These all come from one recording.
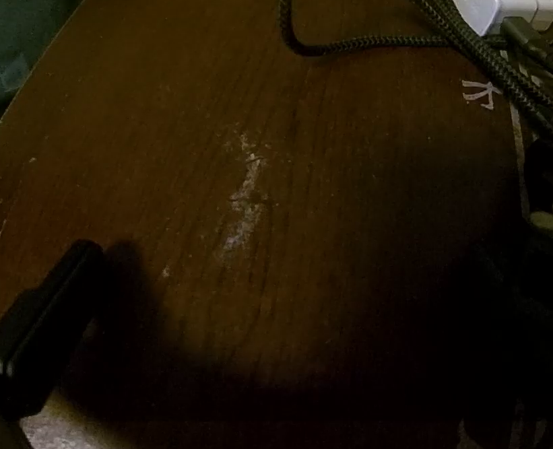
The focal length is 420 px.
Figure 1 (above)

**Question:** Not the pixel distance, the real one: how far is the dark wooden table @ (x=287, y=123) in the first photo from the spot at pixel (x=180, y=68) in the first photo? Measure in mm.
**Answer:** 60mm.

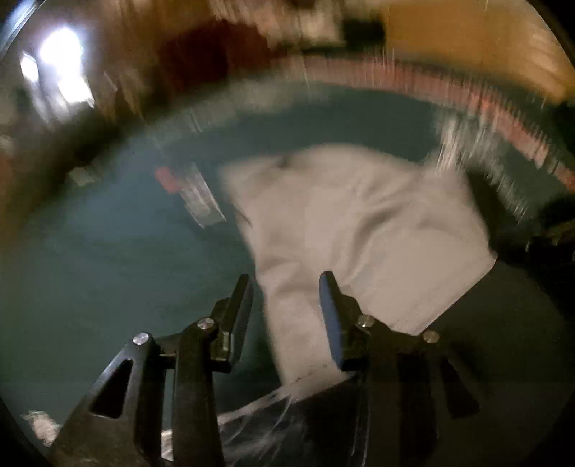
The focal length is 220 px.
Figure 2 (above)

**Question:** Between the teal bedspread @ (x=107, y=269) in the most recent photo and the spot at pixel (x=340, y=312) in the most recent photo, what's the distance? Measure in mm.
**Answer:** 241mm.

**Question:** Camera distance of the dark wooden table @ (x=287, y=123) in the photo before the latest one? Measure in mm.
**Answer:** 164mm.

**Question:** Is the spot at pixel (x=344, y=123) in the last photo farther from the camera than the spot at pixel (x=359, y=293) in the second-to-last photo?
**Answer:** Yep.

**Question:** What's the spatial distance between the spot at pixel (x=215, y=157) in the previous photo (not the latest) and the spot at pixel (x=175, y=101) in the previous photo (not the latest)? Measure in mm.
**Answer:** 36mm.

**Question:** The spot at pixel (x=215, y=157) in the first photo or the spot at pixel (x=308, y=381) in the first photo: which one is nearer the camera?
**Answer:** The spot at pixel (x=308, y=381) in the first photo.

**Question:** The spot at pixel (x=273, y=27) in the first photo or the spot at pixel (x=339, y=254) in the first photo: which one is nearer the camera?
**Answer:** The spot at pixel (x=339, y=254) in the first photo.

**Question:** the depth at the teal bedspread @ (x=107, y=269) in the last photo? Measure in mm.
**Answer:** 183mm.

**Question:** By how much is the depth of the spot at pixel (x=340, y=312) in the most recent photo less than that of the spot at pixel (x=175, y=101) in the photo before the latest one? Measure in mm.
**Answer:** 90mm.

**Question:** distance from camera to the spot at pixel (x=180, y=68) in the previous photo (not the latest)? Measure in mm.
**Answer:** 178mm.

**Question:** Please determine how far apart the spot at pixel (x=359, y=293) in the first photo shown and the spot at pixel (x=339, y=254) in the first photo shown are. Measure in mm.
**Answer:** 16mm.

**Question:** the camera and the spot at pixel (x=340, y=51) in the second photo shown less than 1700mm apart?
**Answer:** Yep.

